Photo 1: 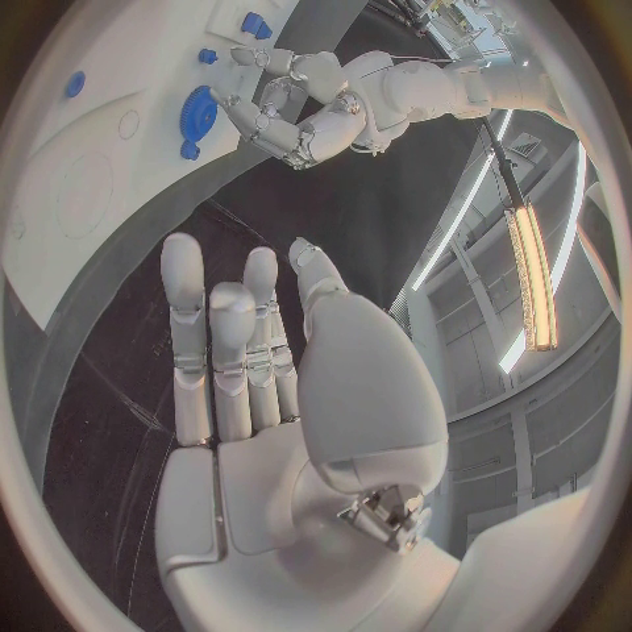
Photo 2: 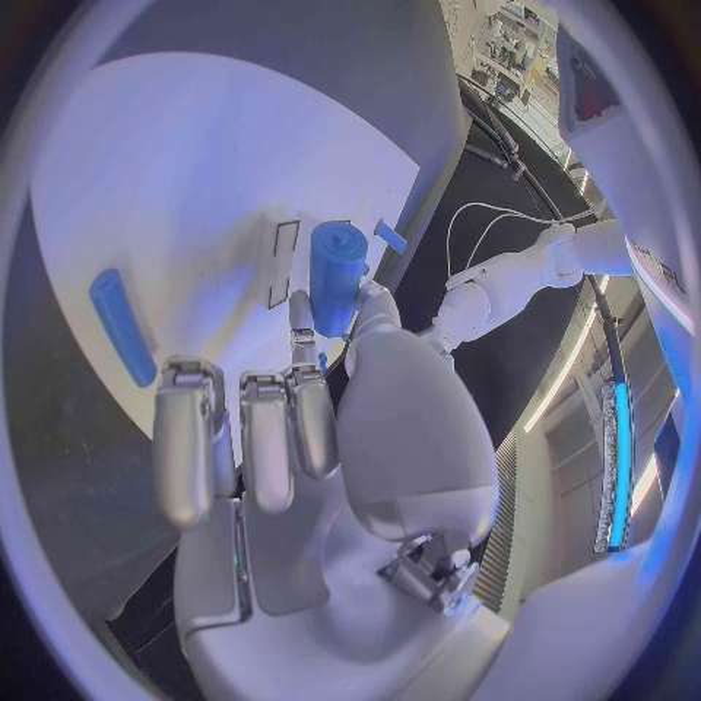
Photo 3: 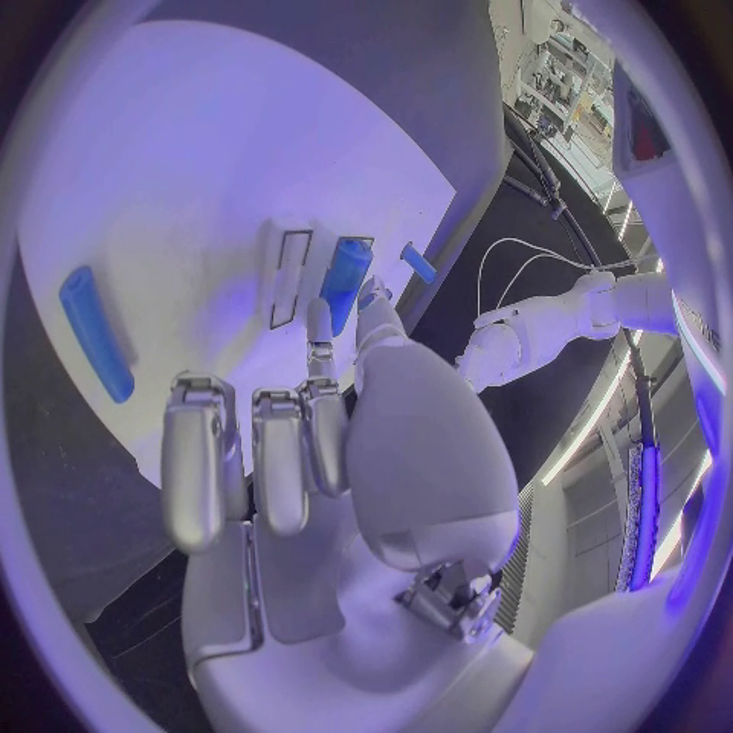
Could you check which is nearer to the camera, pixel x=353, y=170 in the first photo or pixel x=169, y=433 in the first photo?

Pixel x=169, y=433 in the first photo, by the look of it.

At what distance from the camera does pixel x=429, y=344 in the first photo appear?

About 6.5 ft from the camera.

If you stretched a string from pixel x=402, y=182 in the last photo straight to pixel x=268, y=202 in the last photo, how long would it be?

That's roughly 0.4 ft.

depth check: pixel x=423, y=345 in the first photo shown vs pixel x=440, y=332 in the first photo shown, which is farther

Pixel x=440, y=332 in the first photo shown is further.

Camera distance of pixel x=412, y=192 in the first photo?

Pixel x=412, y=192 in the first photo sits about 2.6 ft away.

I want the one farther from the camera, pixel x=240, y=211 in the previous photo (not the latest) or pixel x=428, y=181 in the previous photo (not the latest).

The farther one is pixel x=428, y=181 in the previous photo (not the latest).

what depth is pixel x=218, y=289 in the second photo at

Its depth is about 0.3 ft.

